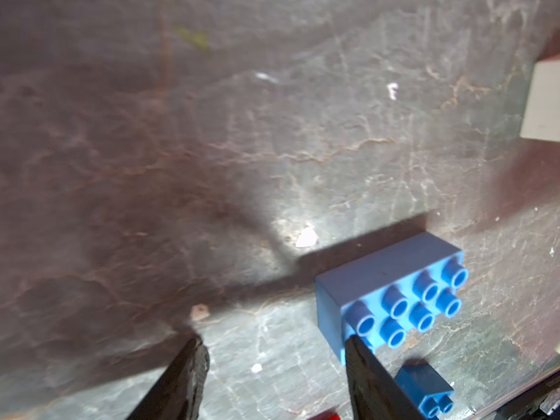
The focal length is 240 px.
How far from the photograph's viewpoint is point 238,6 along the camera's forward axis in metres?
0.064

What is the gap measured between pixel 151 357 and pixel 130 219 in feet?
0.170

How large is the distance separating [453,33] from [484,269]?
0.455ft

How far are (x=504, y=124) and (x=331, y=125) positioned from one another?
97 millimetres

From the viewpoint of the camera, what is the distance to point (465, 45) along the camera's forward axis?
0.095 metres

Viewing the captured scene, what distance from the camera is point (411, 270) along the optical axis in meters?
0.104

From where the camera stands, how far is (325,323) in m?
0.108

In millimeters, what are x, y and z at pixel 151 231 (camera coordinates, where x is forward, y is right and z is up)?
(75, -40, -6)

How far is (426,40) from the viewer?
0.289 ft

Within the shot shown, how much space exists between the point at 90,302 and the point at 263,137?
72 millimetres

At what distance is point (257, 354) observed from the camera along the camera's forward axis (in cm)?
11.1

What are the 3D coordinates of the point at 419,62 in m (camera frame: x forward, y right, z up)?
(0.090, 0.050, 0.050)

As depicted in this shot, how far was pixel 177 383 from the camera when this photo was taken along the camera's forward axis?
7.1 centimetres

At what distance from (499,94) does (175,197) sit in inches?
5.58

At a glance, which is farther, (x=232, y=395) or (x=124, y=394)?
(x=232, y=395)

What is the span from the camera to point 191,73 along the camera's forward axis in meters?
0.065

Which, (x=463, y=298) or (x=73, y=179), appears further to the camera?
(x=463, y=298)

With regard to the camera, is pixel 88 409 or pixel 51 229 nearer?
pixel 51 229

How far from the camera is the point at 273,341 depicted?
11.1cm

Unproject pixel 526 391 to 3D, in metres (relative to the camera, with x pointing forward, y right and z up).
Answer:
(0.305, 0.301, -0.208)

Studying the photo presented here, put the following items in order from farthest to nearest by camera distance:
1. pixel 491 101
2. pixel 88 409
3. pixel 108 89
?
pixel 491 101 → pixel 88 409 → pixel 108 89

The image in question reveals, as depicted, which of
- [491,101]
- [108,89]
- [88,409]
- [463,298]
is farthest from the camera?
[463,298]

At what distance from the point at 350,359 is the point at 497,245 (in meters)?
0.134
